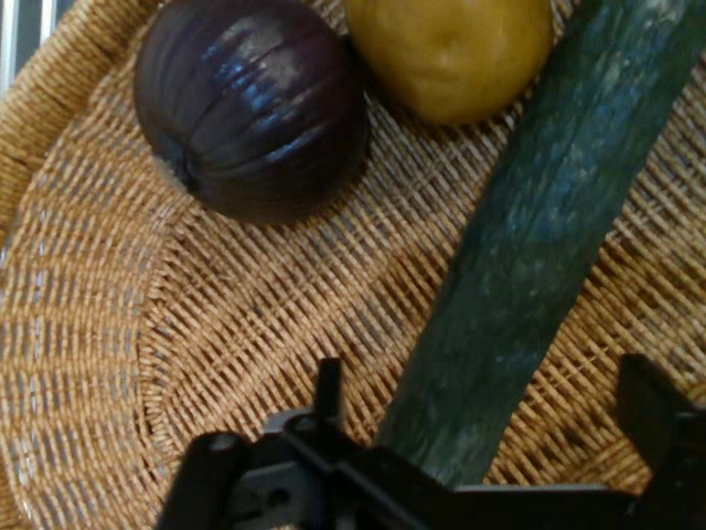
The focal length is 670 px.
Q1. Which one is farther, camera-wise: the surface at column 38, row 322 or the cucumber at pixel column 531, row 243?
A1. The surface at column 38, row 322 is the more distant one.

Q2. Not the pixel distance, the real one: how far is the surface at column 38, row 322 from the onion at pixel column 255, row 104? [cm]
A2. Somewhere around 14.4 centimeters.

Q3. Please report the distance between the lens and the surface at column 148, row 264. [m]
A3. Its depth is about 0.290 meters.

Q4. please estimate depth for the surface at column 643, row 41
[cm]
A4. Maybe 18.6 centimeters.

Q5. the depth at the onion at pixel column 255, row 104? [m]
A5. About 0.197 meters.

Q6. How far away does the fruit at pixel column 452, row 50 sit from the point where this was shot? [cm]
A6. About 19.6 centimeters from the camera.

